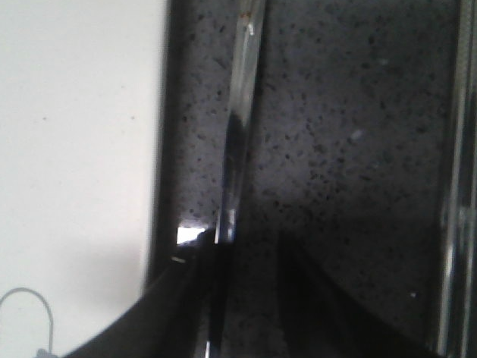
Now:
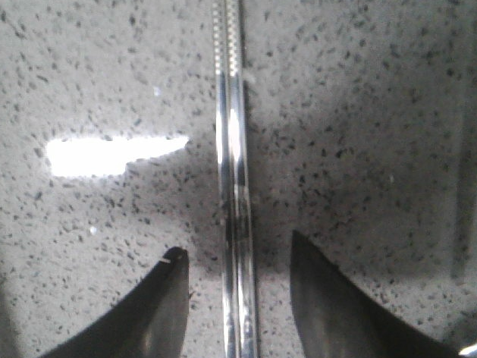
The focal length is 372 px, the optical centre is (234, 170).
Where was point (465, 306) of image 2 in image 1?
out of view
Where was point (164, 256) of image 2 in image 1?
on the gripper
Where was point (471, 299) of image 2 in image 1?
out of view
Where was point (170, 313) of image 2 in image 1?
on the gripper
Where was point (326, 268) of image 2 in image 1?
on the gripper
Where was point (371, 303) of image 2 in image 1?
on the gripper
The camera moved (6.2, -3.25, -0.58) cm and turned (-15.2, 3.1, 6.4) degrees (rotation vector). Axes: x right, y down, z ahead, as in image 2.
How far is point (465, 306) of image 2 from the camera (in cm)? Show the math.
Same point in image 1: out of view, so can't triangulate
Depth by eye ≈ 13.4 cm
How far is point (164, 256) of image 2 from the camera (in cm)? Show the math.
Same point in image 1: it moves with the camera, so can't triangulate
Depth by eye ≈ 10.6 cm
